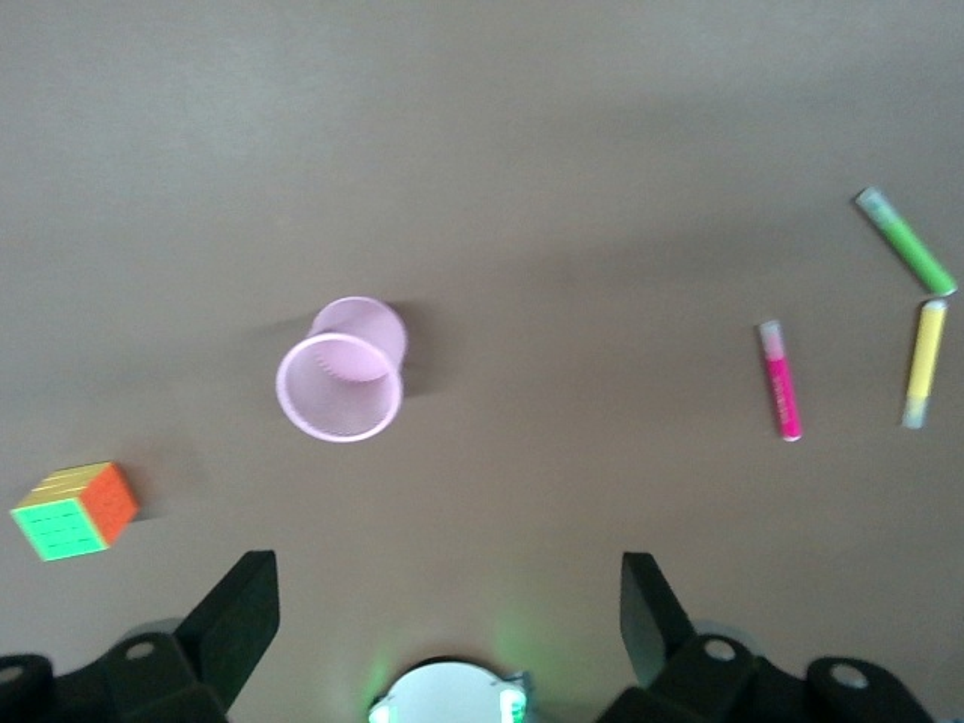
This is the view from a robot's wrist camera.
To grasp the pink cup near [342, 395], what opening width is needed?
9.0 centimetres
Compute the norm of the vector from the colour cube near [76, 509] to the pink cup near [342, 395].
26.1 centimetres
